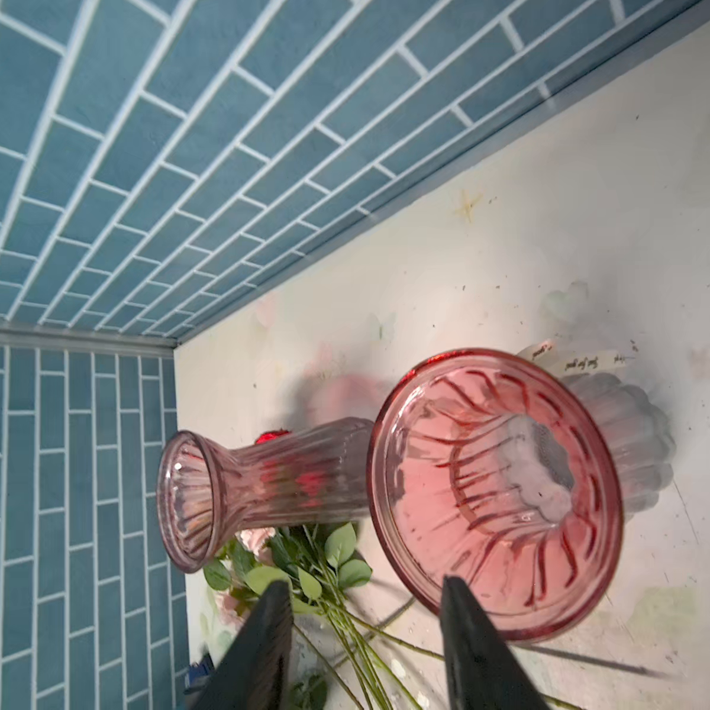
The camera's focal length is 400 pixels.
### How far across, left or right, is the vase at (x=293, y=479) from the jaws in centimetres? Roughly is fine. Tell me briefly.
Around 5 centimetres left.

### Distance from the jaw tips to the leaf at (x=357, y=570) along the approach axis in centimetres? Roughly is fine. Tell me briefly.
25 centimetres along the approach axis.

### How much reach is still needed along the approach axis to get level with the vase at (x=293, y=479) in centimetres? Roughly is fine. Tell me briefly.
21 centimetres forward.

